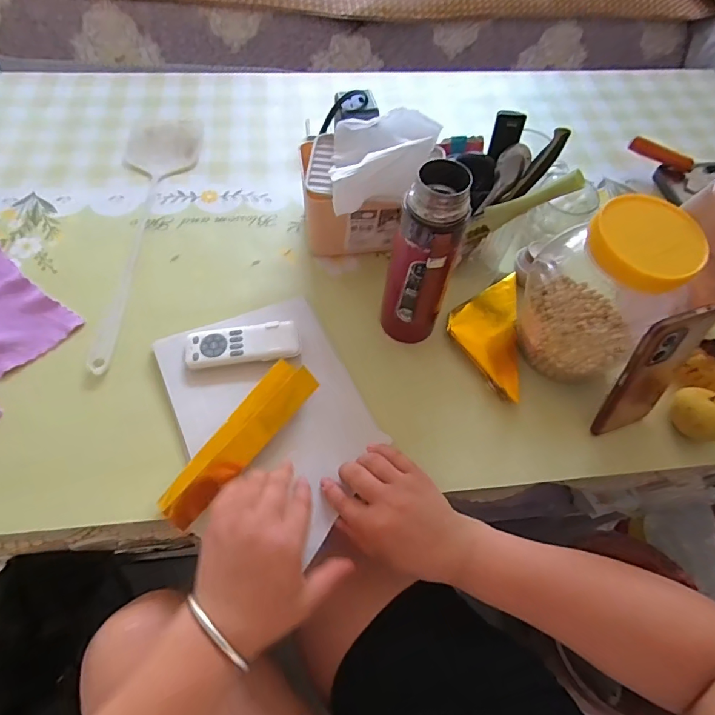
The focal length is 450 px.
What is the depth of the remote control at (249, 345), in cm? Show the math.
Edge pixels: (184, 352), (298, 337)
Real span across the view: about 13.2 cm
Span in the image = sqrt((298 - 184)^2 + (352 - 337)^2) = 115 px
Depth = focal length * real span / span in the image = 450 * 13.2 / 115 = 51.7 cm
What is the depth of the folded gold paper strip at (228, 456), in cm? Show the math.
Edge pixels: (304, 366), (169, 521)
Real span across the view: about 20.3 cm
Span in the image = sqrt((304 - 169)^2 + (521 - 366)^2) = 206 px
Depth = focal length * real span / span in the image = 450 * 20.3 / 206 = 44.3 cm
